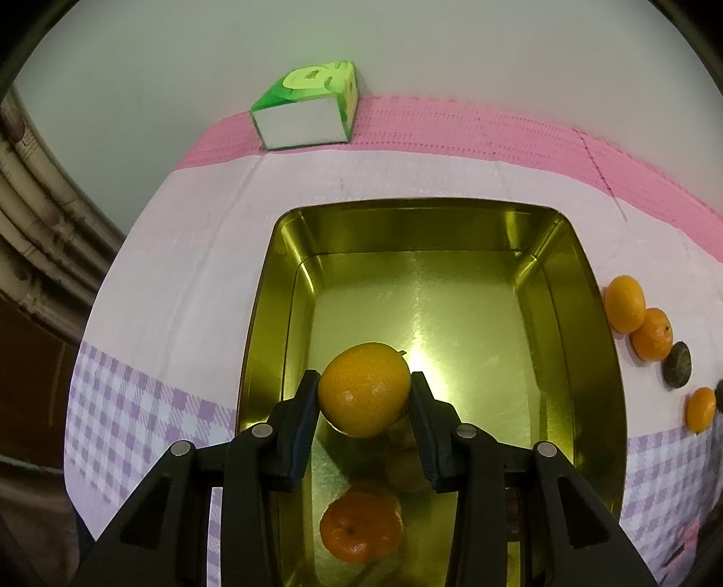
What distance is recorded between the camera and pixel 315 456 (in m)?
0.131

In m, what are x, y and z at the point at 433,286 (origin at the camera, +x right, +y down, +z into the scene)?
(0.043, -0.011, 0.165)

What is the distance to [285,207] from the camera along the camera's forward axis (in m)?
0.209

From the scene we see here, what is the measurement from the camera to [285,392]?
143 millimetres

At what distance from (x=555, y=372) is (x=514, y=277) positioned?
67mm

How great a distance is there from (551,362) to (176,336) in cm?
25.1

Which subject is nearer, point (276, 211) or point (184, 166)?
point (276, 211)

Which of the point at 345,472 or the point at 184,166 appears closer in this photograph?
the point at 345,472

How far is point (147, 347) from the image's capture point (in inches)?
6.60

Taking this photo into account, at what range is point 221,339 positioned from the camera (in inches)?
6.46

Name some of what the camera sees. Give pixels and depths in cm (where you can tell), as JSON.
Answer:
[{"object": "open gold tin", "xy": [606, 361]}, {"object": "orange", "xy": [364, 389], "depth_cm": 9.5}]

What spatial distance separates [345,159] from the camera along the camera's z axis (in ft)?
0.762

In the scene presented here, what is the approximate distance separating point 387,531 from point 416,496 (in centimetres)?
3.2

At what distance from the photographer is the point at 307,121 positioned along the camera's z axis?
0.730 feet

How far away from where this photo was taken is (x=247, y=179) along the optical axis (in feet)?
0.777

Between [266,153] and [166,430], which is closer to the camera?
[166,430]

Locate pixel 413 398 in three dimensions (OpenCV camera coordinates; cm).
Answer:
(1.9, 3.4, 9.7)

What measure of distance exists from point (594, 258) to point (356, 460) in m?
0.226
